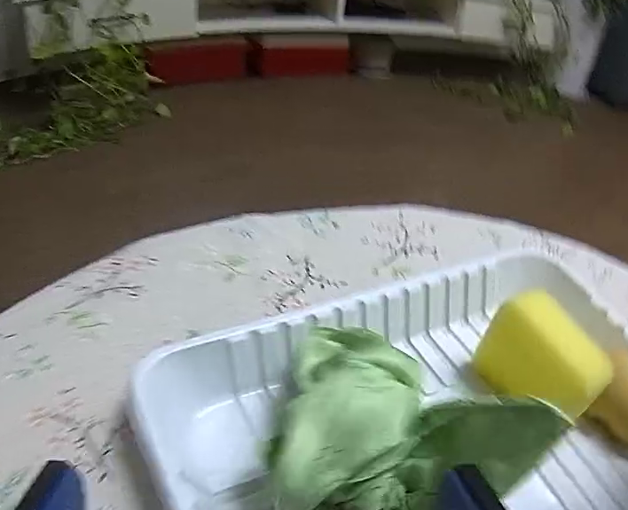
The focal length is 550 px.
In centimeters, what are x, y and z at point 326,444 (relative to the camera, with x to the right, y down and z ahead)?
(0.5, 6.4, 17.9)

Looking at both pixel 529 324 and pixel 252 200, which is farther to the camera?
pixel 252 200

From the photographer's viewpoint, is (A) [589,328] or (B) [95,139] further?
(B) [95,139]

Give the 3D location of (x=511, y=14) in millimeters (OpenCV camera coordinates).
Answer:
(773, -944, 1889)

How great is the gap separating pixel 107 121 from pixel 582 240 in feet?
4.343

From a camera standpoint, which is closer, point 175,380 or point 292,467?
point 292,467

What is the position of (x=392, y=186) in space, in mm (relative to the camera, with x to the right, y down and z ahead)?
(199, -175, 1375)

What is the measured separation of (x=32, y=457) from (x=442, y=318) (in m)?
0.231

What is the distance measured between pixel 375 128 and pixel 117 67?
777mm

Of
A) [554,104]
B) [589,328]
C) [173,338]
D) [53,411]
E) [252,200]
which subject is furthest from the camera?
[554,104]

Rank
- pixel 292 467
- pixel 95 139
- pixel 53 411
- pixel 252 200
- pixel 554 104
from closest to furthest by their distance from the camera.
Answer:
pixel 292 467, pixel 53 411, pixel 252 200, pixel 95 139, pixel 554 104

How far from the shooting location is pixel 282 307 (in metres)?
0.312

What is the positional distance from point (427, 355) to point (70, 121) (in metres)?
1.415

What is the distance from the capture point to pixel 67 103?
1430mm

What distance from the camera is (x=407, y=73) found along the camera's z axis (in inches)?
83.16

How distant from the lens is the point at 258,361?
25.8cm

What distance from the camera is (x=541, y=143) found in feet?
5.776

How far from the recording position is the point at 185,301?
30.5cm

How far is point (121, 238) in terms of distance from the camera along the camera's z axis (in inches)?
43.57

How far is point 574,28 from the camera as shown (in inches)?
81.49

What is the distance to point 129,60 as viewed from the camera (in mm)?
1446

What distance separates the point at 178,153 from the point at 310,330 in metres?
1.222

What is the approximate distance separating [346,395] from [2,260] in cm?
105.5
